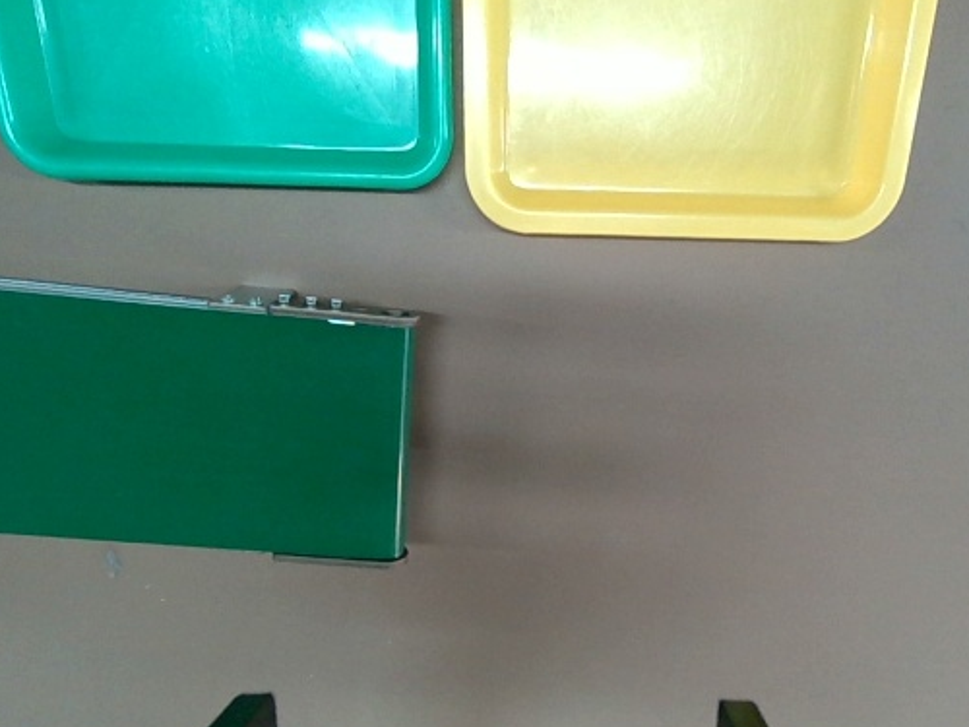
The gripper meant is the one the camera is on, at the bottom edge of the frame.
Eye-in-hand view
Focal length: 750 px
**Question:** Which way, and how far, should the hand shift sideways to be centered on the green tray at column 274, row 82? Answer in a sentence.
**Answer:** The lateral shift required before the jaws line up with the green tray at column 274, row 82 is 0.150 metres to the left.

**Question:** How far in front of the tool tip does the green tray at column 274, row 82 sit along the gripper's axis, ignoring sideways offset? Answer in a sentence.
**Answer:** Along the tool axis, the green tray at column 274, row 82 sits beyond the tool tip by 0.302 metres.

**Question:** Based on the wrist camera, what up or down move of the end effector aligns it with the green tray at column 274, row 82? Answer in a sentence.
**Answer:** Aligning the fingers with the green tray at column 274, row 82, as seen in the wrist camera, takes a vertical move of 0.239 metres up.

